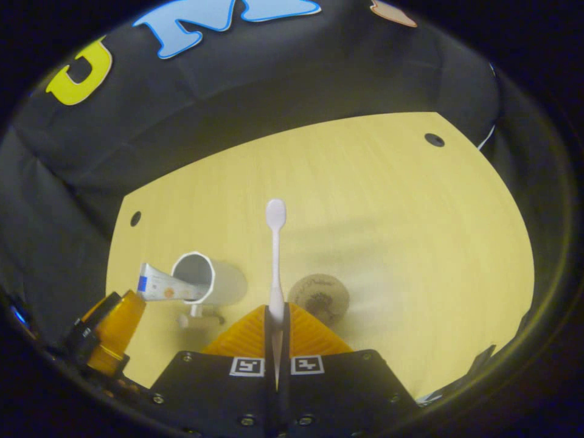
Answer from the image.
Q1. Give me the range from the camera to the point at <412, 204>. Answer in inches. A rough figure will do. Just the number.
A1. 11

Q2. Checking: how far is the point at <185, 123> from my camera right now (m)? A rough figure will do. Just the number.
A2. 0.39

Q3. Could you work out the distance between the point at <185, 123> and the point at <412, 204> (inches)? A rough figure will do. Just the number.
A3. 20

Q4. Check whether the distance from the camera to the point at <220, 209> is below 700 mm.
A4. yes

